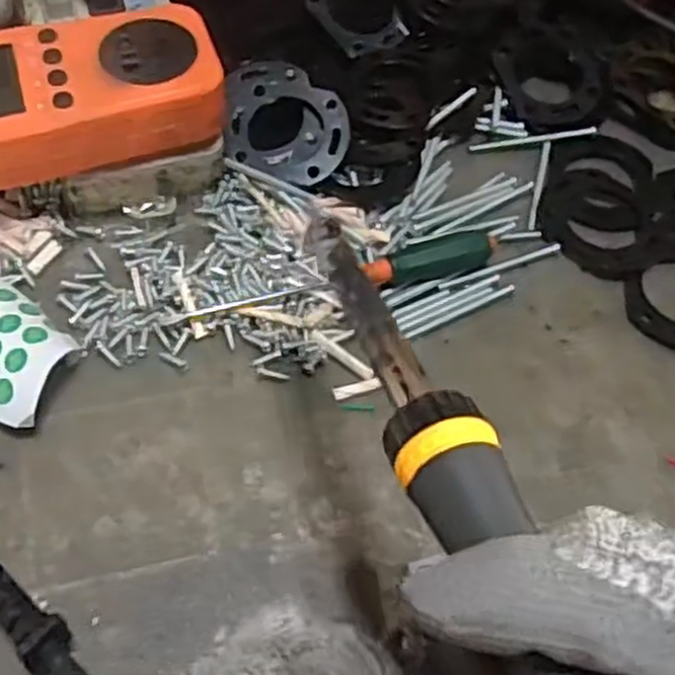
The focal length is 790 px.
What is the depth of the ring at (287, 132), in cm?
37.3
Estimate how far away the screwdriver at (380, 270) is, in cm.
34.6
